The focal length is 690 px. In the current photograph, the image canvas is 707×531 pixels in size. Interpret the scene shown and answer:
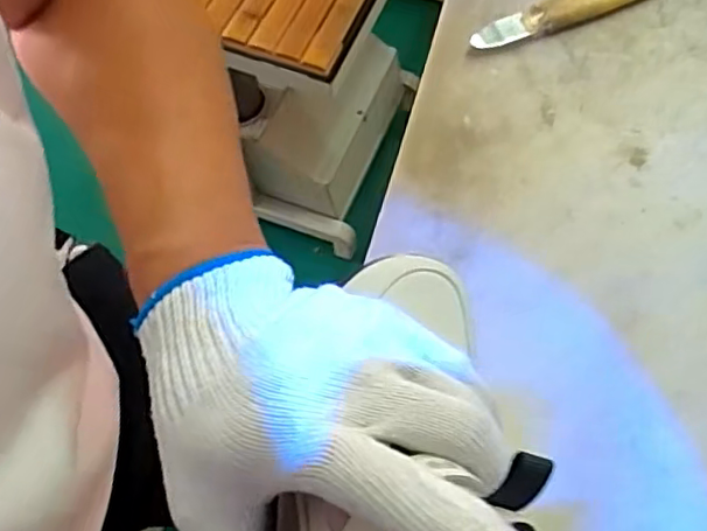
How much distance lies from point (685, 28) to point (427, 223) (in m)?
0.26

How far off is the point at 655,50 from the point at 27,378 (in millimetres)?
447

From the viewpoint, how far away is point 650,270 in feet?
1.34

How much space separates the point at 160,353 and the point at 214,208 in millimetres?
71

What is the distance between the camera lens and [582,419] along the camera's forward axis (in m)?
0.37

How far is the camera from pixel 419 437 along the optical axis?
0.838 feet

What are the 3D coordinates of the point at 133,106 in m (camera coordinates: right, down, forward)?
(-0.103, -0.075, 0.347)

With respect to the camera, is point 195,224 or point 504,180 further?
point 504,180

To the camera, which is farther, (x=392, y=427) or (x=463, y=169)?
(x=463, y=169)

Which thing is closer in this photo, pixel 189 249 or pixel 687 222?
pixel 189 249

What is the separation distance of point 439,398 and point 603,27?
1.176ft

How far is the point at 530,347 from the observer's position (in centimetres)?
39.3

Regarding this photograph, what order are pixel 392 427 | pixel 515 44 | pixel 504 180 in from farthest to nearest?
1. pixel 515 44
2. pixel 504 180
3. pixel 392 427

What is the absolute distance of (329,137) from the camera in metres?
1.18

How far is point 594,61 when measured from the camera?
490 mm

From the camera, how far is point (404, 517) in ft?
0.71

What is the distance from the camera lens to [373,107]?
4.024ft

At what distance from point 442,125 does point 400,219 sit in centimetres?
7.9

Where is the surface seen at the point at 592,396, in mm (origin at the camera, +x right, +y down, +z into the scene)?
(134, 74, 376)

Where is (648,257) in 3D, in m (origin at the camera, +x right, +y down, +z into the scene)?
(0.182, -0.005, 0.412)

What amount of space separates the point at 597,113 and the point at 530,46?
0.08 metres

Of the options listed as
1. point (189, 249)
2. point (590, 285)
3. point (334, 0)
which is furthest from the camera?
point (334, 0)

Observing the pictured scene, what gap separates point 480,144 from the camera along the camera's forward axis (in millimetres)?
456
